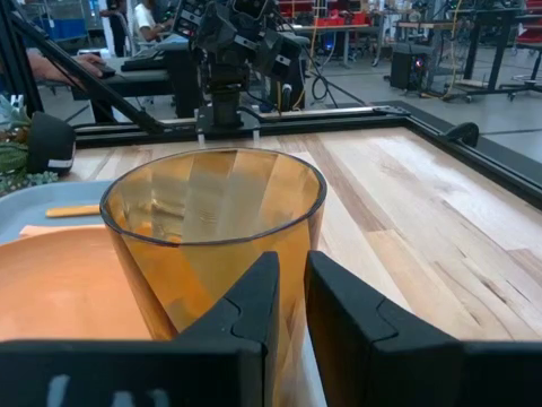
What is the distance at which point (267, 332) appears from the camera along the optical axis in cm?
6.4

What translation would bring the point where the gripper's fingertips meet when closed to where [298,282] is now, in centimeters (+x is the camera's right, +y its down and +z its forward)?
(0.3, 0.9, 2.3)

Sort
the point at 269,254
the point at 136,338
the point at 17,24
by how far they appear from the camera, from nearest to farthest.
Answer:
1. the point at 269,254
2. the point at 136,338
3. the point at 17,24

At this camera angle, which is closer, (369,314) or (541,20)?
(369,314)

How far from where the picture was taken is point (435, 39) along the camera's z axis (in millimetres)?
4414

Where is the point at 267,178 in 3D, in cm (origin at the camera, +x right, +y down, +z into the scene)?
(-0.2, -1.2, 17.6)

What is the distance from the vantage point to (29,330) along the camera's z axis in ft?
0.911

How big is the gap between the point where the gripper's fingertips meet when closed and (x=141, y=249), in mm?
48

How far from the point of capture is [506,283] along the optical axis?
335 mm

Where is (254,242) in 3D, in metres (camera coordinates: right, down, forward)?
(-0.005, 0.012, 0.113)

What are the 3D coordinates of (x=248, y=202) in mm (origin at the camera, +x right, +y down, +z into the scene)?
(-11, 0, 182)

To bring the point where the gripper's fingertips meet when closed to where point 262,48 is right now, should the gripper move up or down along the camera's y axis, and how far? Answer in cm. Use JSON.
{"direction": "up", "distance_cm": 23.2}

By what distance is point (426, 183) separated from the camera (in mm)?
518

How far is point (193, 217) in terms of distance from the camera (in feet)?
0.600

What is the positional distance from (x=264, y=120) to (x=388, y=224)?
1.367ft

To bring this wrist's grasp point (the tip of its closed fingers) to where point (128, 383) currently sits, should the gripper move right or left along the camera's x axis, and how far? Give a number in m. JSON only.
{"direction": "left", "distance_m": 0.020}

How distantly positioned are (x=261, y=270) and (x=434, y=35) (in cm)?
518.6

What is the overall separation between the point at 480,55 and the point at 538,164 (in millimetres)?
4765

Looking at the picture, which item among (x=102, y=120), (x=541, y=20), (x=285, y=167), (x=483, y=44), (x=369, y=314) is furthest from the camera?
(x=483, y=44)

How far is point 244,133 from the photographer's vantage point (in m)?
0.708

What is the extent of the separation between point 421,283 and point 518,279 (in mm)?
89

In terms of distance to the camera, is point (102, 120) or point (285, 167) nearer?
point (285, 167)

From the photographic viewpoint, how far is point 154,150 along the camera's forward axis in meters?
0.655

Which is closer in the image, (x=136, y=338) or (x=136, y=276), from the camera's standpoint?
(x=136, y=276)

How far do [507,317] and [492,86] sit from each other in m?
4.555

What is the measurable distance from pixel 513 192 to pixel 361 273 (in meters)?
0.280

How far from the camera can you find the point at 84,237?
0.349 metres
